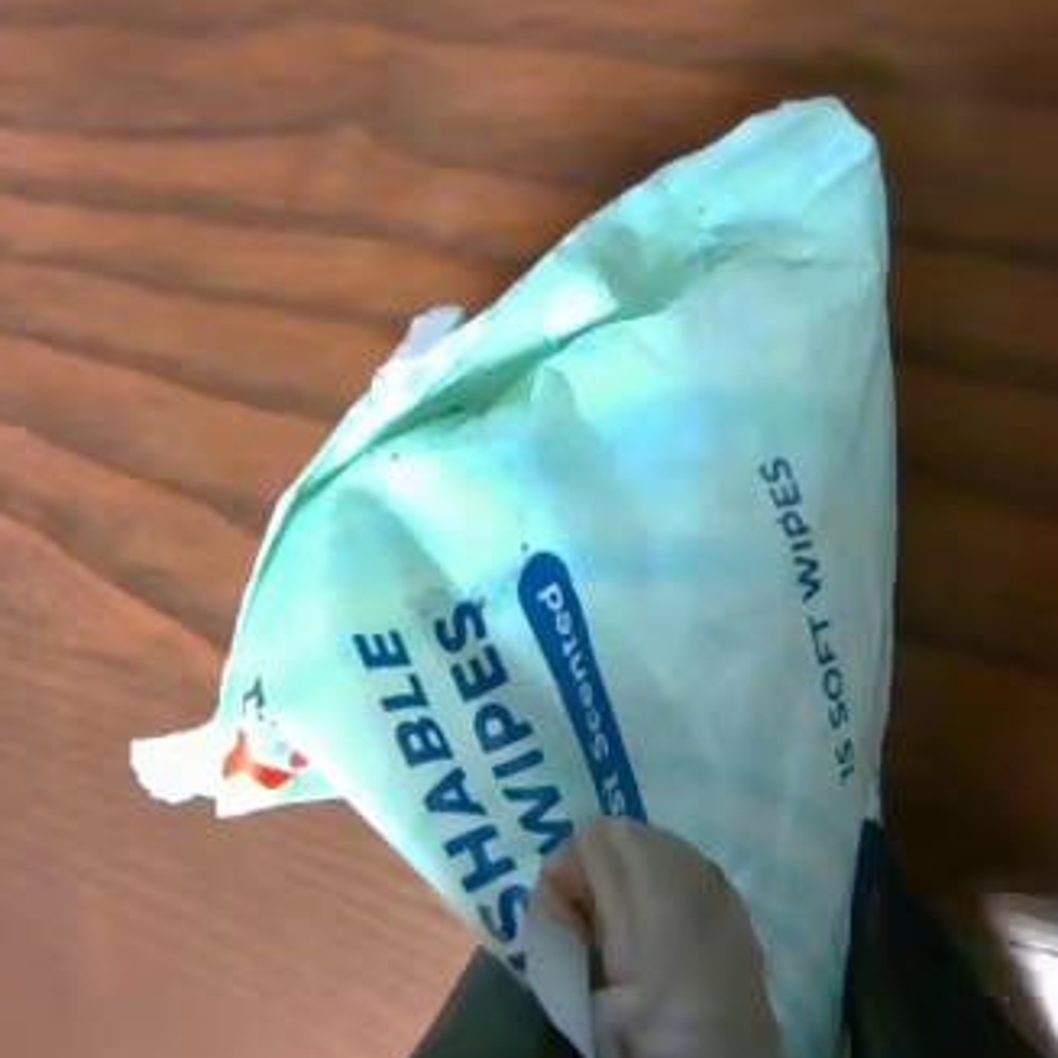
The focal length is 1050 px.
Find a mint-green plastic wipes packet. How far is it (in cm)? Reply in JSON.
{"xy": [564, 639], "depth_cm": 7.1}
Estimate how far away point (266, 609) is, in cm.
7.2
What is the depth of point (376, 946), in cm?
13.4
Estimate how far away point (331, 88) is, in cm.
11.6
